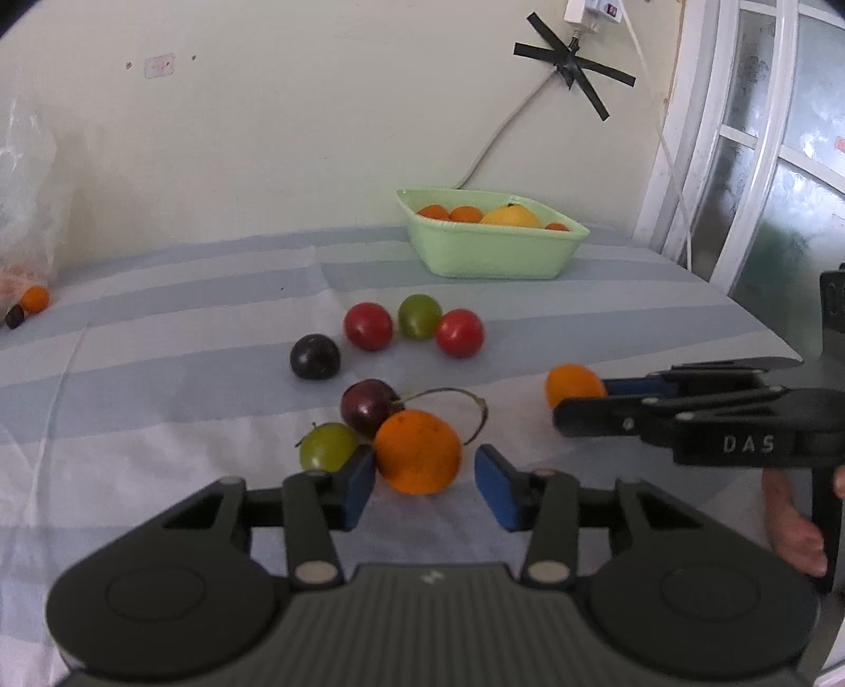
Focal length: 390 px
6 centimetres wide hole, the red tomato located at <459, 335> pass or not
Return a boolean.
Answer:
True
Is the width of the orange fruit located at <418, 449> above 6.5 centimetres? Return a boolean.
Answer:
False
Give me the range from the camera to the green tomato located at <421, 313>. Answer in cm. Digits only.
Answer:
24.3
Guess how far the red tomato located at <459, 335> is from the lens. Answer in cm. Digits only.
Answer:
23.0
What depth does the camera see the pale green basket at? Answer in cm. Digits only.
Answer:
31.5
